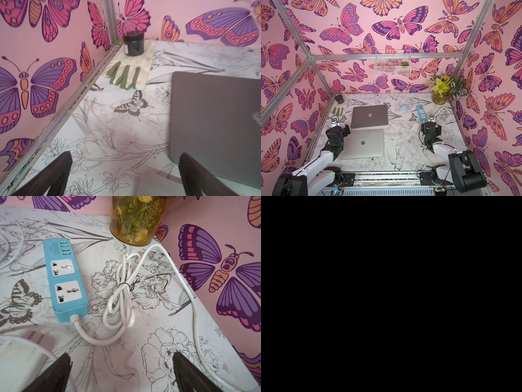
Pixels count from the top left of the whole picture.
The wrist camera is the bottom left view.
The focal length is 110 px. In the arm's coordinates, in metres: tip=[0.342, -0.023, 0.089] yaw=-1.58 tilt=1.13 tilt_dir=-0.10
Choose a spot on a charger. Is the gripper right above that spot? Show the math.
Charger: pixel (6, 367)
Spot straight below the gripper: (110, 370)
Gap right in the picture: about -0.115 m
Gap up in the picture: about -0.002 m
Picture right, in the arm's axes = (cos(yaw), sin(yaw)) = (cos(-1.58), sin(-1.58)) = (-0.009, -1.000)
Picture up, in the arm's axes = (-sin(yaw), cos(yaw)) = (1.000, -0.009)
Move = gap right * picture right + gap up * picture up = -0.115 * (-0.009, -1.000) + (-0.002) * (1.000, -0.009) = (-0.001, 0.115) m
Target = tip + move = (0.342, -0.023) + (-0.001, 0.115) = (0.341, 0.092) m
Distance to move = sqrt((-0.001)^2 + 0.115^2) = 0.115 m
Lined up (within 0.02 m)? 0.115 >= 0.02, so no
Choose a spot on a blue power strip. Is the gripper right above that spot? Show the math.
Blue power strip: pixel (66, 279)
Spot straight below the gripper: (110, 370)
Gap right in the picture: about -0.085 m
Gap up in the picture: about 0.112 m
Picture right, in the arm's axes = (cos(yaw), sin(yaw)) = (cos(-1.58), sin(-1.58)) = (-0.009, -1.000)
Picture up, in the arm's axes = (-sin(yaw), cos(yaw)) = (1.000, -0.009)
Move = gap right * picture right + gap up * picture up = -0.085 * (-0.009, -1.000) + 0.112 * (1.000, -0.009) = (0.113, 0.084) m
Target = tip + move = (0.342, -0.023) + (0.113, 0.084) = (0.455, 0.061) m
Distance to move = sqrt(0.113^2 + 0.084^2) = 0.141 m
Lined up (within 0.02 m)? 0.141 >= 0.02, so no
